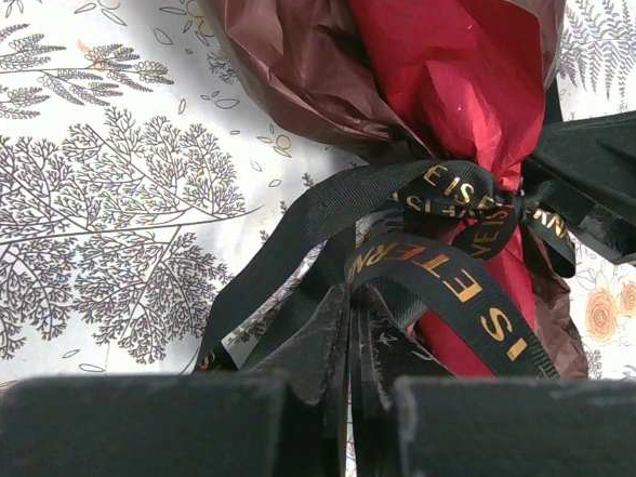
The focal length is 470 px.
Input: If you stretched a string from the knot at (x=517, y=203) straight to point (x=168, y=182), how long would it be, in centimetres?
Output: It's about 15.5 centimetres.
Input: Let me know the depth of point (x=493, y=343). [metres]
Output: 0.125 metres.
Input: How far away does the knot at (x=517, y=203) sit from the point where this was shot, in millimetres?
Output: I'd estimate 200 millimetres.
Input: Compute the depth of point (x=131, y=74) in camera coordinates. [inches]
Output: Roughly 8.2 inches.
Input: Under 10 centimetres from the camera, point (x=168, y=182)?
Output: No
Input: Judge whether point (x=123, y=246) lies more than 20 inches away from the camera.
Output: No
